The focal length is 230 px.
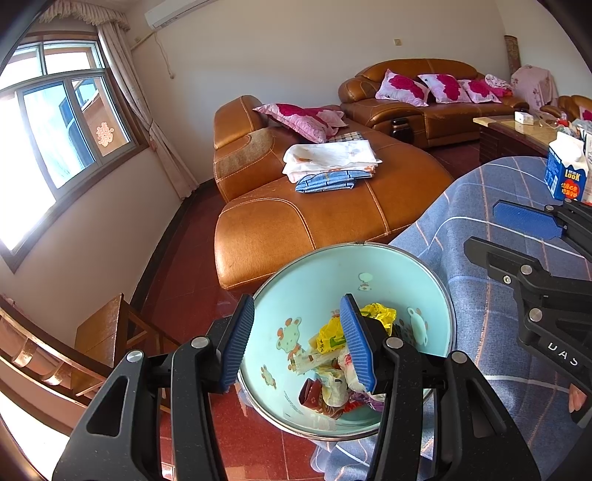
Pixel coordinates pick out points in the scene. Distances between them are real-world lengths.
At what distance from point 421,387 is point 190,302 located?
1.394 meters

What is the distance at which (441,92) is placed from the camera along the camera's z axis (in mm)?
1496

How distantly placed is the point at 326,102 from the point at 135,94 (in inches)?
78.99

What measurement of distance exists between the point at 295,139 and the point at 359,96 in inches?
45.13

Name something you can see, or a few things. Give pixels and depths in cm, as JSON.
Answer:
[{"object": "pale-green basin", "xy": [437, 296], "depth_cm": 18.9}]

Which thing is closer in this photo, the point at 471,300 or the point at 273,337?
the point at 471,300

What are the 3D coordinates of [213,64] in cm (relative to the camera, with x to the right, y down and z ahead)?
(-85.7, -184.0, 170.1)

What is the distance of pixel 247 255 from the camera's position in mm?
770

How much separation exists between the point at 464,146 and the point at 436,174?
4.761 feet

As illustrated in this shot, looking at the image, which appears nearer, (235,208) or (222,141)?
(235,208)

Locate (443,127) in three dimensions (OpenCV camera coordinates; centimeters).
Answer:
(121.3, -95.2, 142.0)

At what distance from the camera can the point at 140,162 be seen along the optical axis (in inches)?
64.32

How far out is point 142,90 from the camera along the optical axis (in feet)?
5.249

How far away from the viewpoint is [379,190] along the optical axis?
29.43 inches

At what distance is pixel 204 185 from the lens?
2.475 meters

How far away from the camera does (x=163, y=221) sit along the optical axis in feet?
6.118

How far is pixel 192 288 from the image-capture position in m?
1.329

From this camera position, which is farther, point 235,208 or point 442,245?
point 235,208
